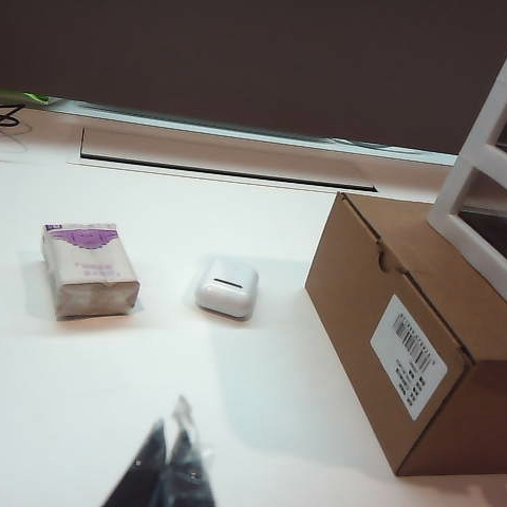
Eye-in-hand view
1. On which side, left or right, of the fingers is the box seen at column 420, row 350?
Confirmed: right.
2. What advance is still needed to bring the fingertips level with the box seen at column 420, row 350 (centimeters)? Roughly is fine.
Something like 13 cm.
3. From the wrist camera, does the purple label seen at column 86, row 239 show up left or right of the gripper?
Left, judging by the image.
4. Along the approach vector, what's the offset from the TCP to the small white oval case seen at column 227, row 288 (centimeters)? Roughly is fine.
About 22 cm, forward only.
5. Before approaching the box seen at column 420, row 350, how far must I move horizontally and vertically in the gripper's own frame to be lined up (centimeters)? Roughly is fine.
To center the box seen at column 420, row 350 on the tool axis, the gripper moves 11 cm right and 9 cm down.
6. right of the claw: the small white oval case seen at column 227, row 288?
Yes
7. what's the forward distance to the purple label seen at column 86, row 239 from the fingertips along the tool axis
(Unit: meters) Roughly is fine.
Roughly 0.24 m ahead of the tips.
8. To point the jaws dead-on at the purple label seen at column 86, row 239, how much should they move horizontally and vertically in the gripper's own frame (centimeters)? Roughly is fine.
To center the purple label seen at column 86, row 239 on the tool axis, the gripper moves 9 cm left and 8 cm down.
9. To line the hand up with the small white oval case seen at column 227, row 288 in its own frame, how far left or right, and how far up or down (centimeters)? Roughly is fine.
Move the gripper 1 cm right and 11 cm down.
